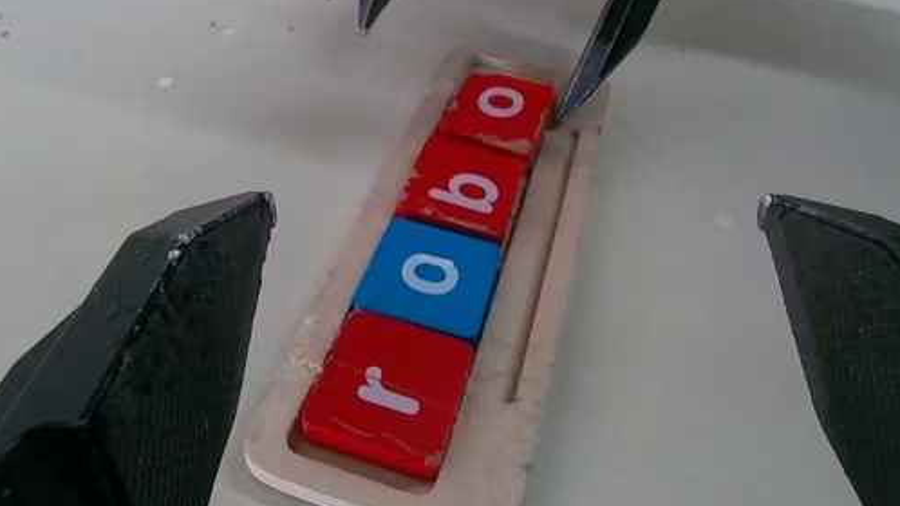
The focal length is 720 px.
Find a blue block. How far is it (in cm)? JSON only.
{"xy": [431, 277], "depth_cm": 18.0}
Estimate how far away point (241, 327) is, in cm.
8.9
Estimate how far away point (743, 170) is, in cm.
23.3
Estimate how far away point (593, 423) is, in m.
0.161
